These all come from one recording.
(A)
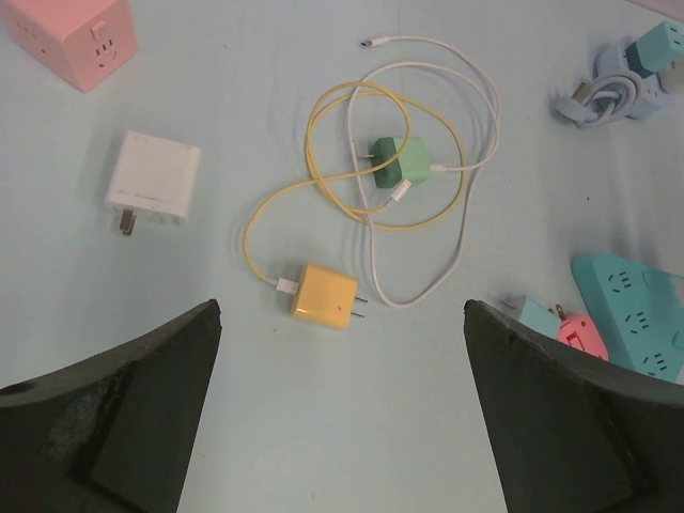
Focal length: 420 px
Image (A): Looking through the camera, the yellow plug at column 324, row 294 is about 12.3 inches away.
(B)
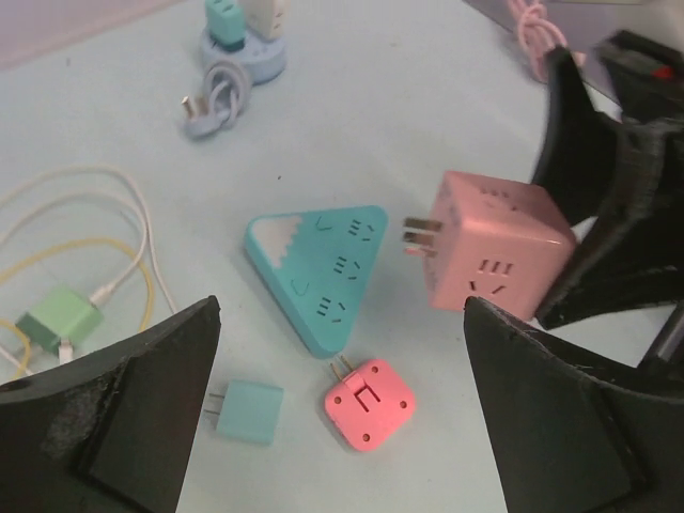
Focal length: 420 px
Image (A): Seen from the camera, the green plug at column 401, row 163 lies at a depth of 14.2 inches.
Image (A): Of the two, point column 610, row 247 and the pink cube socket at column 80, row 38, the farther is point column 610, row 247.
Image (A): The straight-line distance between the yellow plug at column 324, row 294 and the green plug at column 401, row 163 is 5.4 inches.
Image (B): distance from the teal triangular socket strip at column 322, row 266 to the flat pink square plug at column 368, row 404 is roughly 4.7 inches
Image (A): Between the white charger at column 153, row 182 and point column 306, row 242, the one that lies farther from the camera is point column 306, row 242.
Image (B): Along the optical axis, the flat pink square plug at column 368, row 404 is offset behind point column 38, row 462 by 10.7 inches.
